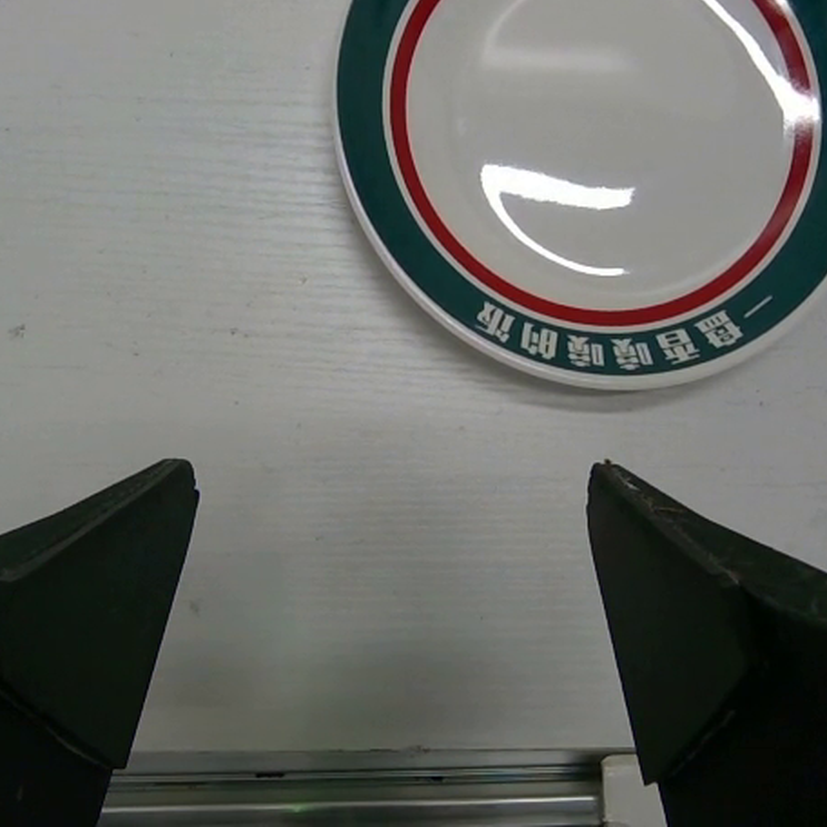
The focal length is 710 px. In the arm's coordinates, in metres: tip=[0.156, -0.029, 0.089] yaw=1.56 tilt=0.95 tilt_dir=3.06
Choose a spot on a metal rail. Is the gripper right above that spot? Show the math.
Metal rail: at (374, 789)
Going straight down, the gripper lands at: (372, 466)
Gap right in the image: about 0.001 m
Gap up in the image: about -0.104 m
Image right, in the arm's axes = (cos(yaw), sin(yaw)) = (cos(1.56), sin(1.56)) = (0.011, 1.000)
Image up, in the arm's axes = (-sin(yaw), cos(yaw)) = (-1.000, 0.011)
Move = gap right * image right + gap up * image up = 0.001 * (0.011, 1.000) + (-0.104) * (-1.000, 0.011) = (0.104, 0.000) m
Goal = tip + move = (0.156, -0.029) + (0.104, 0.000) = (0.260, -0.029) m
Length of the move = sqrt(0.104^2 + 0.000^2) = 0.104 m
Lined up (within 0.02 m)? 0.104 >= 0.02, so no
